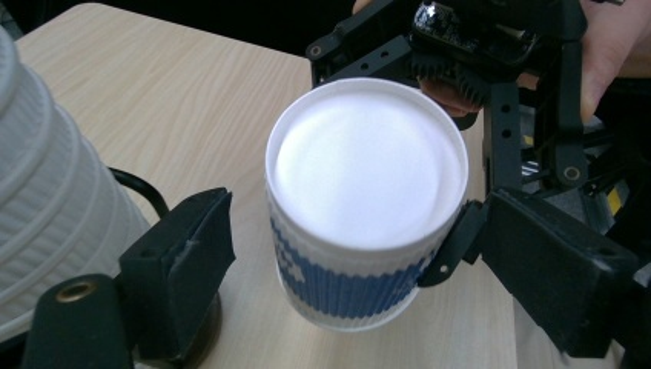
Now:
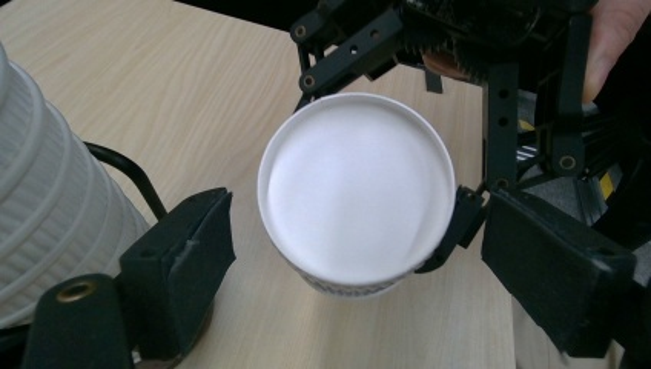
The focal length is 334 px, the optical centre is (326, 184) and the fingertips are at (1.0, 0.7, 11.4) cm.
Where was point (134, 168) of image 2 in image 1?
[150, 190]
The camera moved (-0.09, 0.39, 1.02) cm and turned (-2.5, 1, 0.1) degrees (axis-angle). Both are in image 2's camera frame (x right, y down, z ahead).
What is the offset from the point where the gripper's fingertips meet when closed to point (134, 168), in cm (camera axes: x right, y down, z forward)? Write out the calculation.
Match in image 1: (150, 190)
Lens distortion: small
Without the rotation = (150, 190) rotated by (2.5, -1, -0.1) degrees = (142, 176)
Shift in x = 142 - 134 = 8 px, too small to triangulate
Depth by eye ≈ 15.5 cm
Right of the camera = (x - centre x) · depth / focal length = (134 - 326) · 15.5 / 334 = -8.9 cm
Down from the camera = (y - centre y) · depth / focal length = (168 - 184) · 15.5 / 334 = -0.7 cm
Offset = (right, down, depth) - fingertips = (-8.9, -0.7, 15.5) - (1.0, 0.7, 11.4) = (-9.9, -1.4, 4.1) cm
Between the fingers? no
